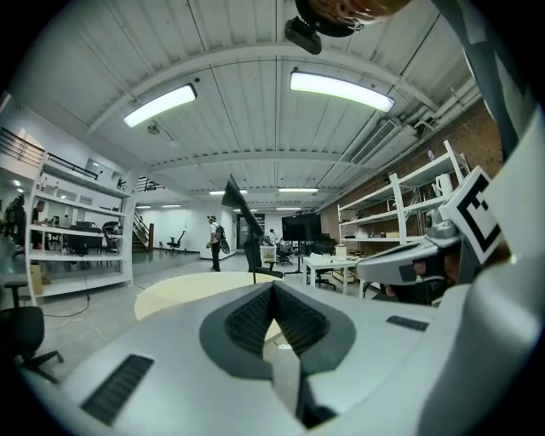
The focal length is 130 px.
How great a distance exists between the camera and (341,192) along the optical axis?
463.2 centimetres

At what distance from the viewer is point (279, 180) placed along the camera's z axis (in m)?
4.262

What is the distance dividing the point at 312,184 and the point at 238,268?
4.032m

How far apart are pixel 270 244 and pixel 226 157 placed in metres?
3.451

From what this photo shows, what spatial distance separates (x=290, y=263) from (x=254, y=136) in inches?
181.99

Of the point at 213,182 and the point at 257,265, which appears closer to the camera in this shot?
the point at 257,265

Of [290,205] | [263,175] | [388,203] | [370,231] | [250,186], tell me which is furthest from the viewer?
[290,205]

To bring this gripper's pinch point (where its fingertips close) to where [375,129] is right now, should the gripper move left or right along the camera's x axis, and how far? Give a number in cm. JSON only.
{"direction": "right", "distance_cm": 185.2}

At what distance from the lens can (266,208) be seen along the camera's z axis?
18.473 feet

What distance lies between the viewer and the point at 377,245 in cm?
274.7

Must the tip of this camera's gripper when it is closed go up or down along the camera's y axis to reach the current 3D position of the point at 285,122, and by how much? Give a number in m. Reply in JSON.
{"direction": "up", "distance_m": 1.686}

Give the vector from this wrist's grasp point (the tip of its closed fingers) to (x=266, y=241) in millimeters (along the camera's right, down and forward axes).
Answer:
(-235, 816, 4779)

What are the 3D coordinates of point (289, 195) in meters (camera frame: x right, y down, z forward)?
(0.705, -0.966, 5.293)

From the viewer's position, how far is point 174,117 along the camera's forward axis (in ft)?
4.845

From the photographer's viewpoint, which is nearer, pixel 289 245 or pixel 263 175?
pixel 263 175

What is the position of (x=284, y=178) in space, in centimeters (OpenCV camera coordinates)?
(38.5, -130.4, 406.9)

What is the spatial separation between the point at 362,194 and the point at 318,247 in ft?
7.591

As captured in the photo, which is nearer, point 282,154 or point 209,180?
point 282,154

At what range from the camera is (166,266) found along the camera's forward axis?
3502 millimetres

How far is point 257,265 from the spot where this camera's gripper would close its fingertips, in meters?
2.372

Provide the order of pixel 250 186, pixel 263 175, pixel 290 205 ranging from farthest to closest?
pixel 290 205 > pixel 250 186 > pixel 263 175

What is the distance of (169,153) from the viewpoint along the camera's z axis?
236.8cm

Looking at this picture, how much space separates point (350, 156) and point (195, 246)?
6431mm

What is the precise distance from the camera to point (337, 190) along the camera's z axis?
4.758m

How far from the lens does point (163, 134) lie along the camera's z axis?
177.0cm

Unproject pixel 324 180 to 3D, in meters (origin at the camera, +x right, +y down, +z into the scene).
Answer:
(1.765, -1.315, 4.140)

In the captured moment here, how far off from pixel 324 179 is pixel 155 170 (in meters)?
5.050
